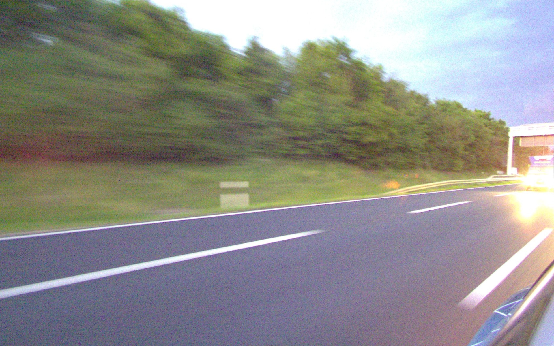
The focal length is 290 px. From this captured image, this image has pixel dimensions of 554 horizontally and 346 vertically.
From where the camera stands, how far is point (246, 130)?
19.5 metres

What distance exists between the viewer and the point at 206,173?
583 inches

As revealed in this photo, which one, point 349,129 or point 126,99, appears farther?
point 349,129

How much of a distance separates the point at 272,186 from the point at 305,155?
23.2 ft

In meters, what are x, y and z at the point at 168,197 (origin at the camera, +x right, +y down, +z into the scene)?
(-4.55, 1.16, 12.41)

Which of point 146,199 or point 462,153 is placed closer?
point 146,199

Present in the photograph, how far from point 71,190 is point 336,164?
18185mm

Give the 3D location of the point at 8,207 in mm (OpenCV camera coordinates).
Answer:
(-8158, 1132, 8822)

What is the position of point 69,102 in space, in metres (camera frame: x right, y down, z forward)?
(-8.20, -2.60, 11.55)

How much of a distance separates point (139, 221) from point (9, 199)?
14.5 feet

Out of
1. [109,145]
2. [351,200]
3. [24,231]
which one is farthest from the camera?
[351,200]

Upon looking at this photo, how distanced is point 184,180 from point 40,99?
6147 mm

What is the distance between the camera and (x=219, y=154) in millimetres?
16525

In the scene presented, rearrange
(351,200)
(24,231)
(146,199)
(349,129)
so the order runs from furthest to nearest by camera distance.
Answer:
1. (349,129)
2. (351,200)
3. (146,199)
4. (24,231)

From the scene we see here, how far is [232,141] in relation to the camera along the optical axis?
17920 millimetres

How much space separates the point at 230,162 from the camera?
56.7 ft

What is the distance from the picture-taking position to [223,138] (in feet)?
58.7

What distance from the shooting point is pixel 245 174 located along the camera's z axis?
16.5 meters

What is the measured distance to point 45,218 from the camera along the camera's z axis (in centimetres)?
848

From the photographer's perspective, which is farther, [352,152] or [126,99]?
[352,152]

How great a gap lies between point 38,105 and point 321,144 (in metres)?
16.8

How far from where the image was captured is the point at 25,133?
1041 centimetres

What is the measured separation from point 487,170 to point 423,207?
4810 centimetres
